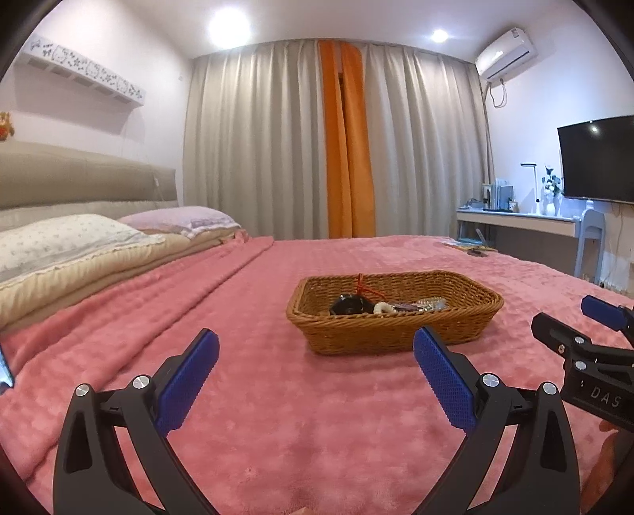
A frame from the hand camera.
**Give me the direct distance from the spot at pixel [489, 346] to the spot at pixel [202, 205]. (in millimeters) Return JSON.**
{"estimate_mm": 2362}

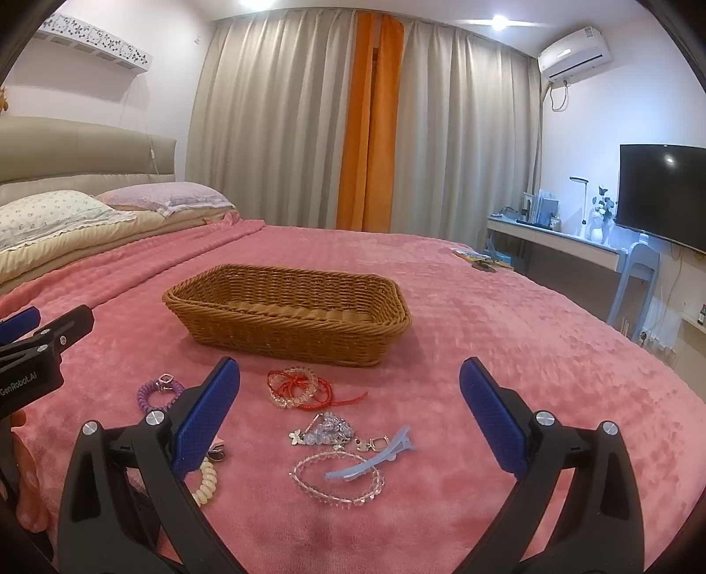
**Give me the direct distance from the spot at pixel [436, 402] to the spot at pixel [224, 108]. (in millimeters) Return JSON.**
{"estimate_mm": 2519}

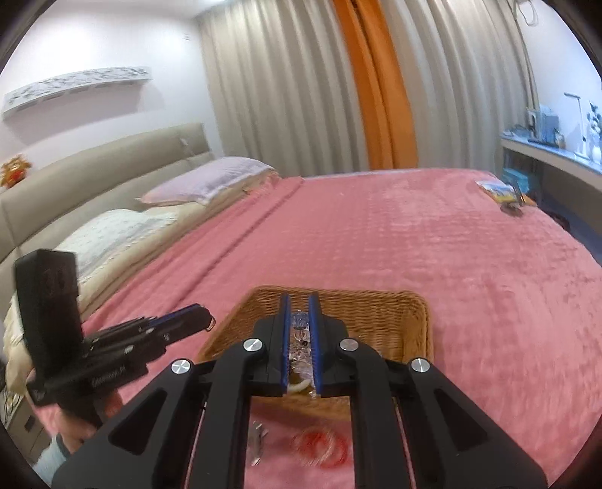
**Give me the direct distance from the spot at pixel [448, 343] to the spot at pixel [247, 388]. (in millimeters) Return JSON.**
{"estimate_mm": 319}

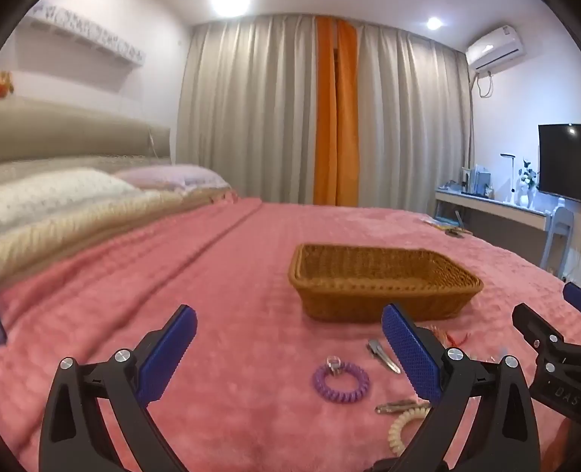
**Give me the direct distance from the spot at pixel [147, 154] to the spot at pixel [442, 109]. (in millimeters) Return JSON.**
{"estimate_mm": 2762}

